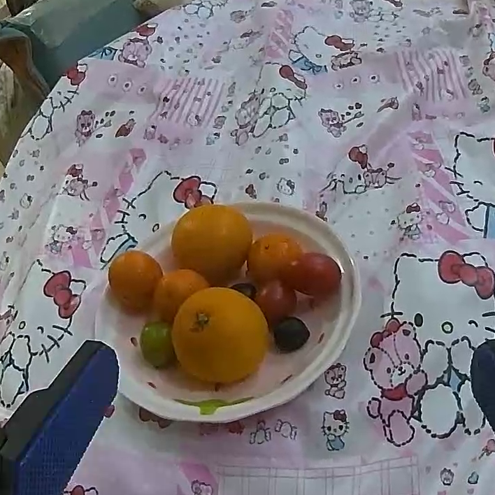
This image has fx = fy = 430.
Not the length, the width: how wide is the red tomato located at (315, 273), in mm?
The real-world width of the red tomato located at (315, 273) is close to 38 mm.
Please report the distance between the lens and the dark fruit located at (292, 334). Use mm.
The dark fruit located at (292, 334) sits 281 mm from the camera.
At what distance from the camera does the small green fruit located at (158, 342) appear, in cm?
The camera is separated from the small green fruit located at (158, 342) by 27.9 cm.
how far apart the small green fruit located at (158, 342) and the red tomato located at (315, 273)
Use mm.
The segment joining the small green fruit located at (158, 342) and the red tomato located at (315, 273) has a length of 119 mm.
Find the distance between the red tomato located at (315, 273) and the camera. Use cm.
In this image, the depth of the red tomato located at (315, 273) is roughly 29.2 cm.
